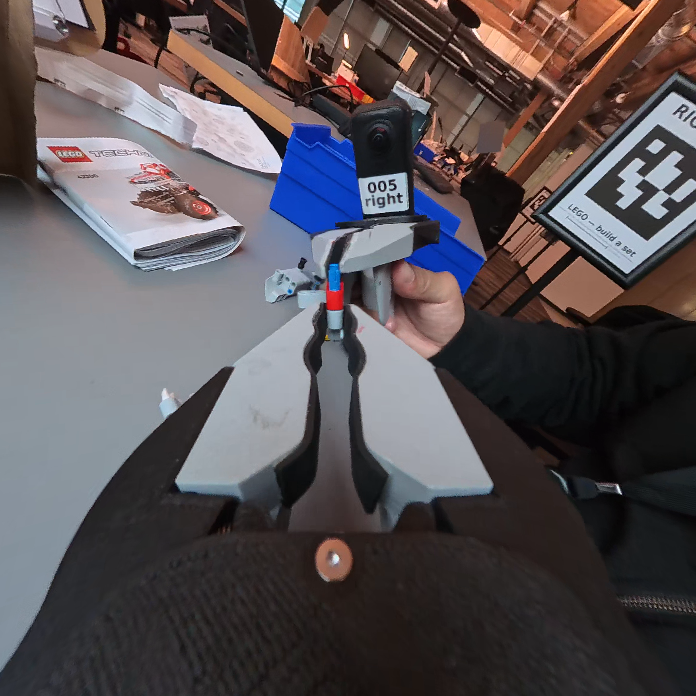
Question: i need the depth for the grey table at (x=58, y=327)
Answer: About 6.3 in

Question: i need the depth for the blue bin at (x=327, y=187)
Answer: About 15.1 in

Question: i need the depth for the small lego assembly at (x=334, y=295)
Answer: About 5.3 in

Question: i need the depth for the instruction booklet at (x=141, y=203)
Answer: About 9.2 in

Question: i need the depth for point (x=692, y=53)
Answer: About 140.3 in

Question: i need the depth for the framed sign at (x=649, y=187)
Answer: About 24.7 in

